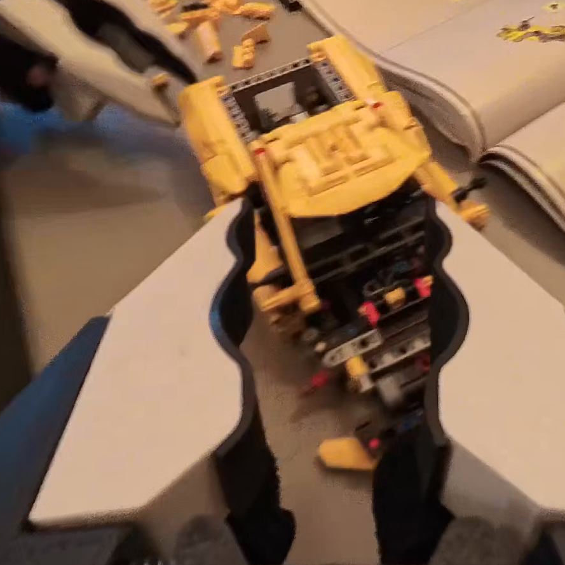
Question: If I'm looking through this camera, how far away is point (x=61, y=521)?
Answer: ~6.7 centimeters

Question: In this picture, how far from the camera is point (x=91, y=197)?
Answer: ~34.3 centimeters

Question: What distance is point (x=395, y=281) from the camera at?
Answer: ~24.1 centimeters

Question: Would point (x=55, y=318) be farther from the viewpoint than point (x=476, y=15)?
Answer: no

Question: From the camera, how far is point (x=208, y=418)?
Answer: ~7.7 centimeters

